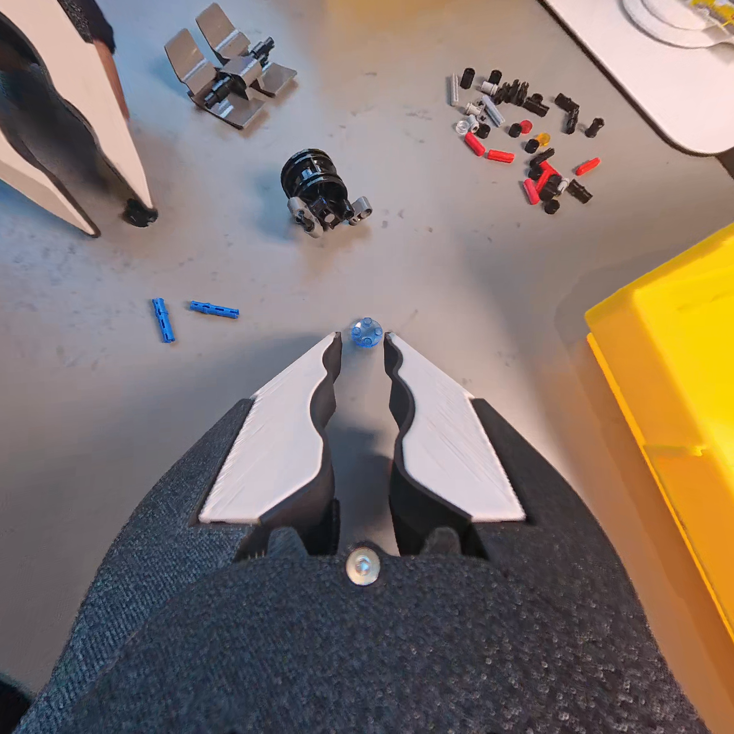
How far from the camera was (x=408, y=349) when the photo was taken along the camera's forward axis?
120 millimetres

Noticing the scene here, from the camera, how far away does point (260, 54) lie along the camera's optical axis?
0.191 metres

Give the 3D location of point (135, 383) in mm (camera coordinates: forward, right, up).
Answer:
(155, -116, -8)

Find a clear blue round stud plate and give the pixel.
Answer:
(366, 333)

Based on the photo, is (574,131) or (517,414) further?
(574,131)

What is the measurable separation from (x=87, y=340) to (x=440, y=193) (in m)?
0.212

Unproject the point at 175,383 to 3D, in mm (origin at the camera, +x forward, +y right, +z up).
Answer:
(155, -97, -8)

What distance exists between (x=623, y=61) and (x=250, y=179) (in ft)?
0.879

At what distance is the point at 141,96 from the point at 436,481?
11.04 inches

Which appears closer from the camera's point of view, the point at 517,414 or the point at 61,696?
the point at 61,696

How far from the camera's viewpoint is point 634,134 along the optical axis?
0.670 feet

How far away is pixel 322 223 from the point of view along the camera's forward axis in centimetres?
16.7

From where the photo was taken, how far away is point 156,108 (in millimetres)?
192

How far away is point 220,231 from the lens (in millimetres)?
176

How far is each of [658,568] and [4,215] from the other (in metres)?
0.385

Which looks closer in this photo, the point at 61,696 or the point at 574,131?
the point at 61,696

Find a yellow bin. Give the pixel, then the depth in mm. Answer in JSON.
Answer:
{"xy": [675, 377], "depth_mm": 113}

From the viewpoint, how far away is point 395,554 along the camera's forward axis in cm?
14.3

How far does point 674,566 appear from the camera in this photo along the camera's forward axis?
14.6 centimetres
